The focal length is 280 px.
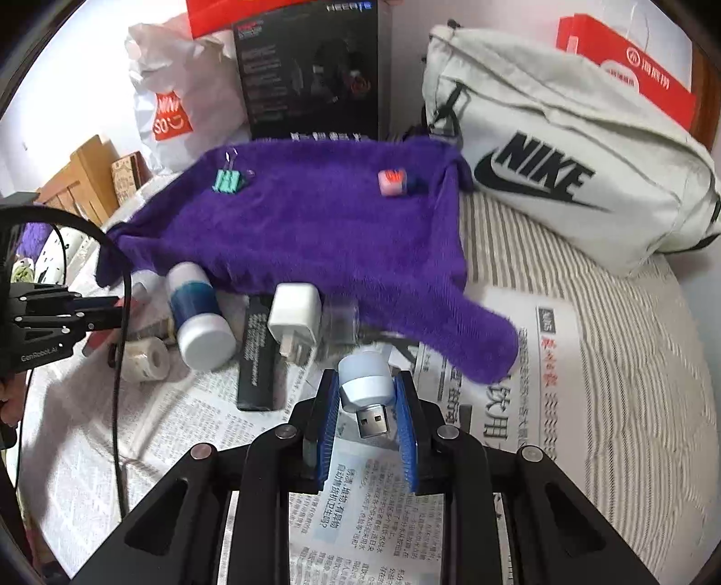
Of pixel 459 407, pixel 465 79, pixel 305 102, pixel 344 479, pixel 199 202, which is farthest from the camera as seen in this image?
pixel 305 102

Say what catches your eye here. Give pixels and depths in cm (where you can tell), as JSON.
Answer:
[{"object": "white charger", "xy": [295, 314], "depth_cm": 15.4}, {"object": "black bar", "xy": [257, 362], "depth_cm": 15.0}, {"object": "wooden stand", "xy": [83, 175]}, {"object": "small white USB light", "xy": [365, 382], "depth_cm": 10.4}, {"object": "red paper bag", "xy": [634, 71]}]

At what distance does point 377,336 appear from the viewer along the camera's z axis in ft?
0.56

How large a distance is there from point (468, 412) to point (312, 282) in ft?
0.38

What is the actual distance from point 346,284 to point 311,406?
0.08 metres

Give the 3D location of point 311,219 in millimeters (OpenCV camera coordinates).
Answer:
(-45, -66, 246)

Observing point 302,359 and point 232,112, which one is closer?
point 302,359

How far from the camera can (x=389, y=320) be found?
0.16 m

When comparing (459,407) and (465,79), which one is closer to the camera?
(459,407)

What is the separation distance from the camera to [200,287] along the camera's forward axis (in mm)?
164

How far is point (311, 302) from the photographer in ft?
0.52

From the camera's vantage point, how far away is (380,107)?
0.33 meters

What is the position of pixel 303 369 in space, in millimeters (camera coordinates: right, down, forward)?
(-34, 45, 159)

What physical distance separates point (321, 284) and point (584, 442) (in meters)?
0.19

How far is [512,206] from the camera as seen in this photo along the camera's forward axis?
255mm

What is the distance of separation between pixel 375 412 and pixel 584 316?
0.19 m

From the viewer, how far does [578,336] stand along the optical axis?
0.15m

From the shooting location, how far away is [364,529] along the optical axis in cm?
9.6
